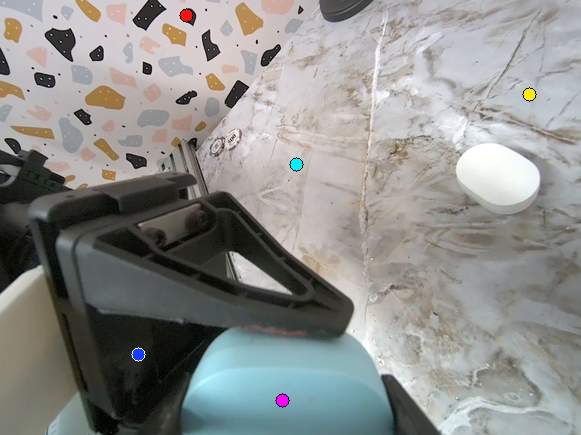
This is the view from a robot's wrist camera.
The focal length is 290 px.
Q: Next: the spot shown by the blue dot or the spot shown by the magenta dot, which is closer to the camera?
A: the spot shown by the magenta dot
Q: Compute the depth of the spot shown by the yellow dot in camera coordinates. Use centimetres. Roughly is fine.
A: 26 centimetres
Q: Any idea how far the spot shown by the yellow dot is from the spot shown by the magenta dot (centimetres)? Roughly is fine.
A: 32 centimetres
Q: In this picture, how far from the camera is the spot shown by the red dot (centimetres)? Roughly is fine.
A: 50 centimetres
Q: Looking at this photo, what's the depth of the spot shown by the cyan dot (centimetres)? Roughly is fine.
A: 40 centimetres
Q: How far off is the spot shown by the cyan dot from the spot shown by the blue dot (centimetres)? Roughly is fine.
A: 32 centimetres
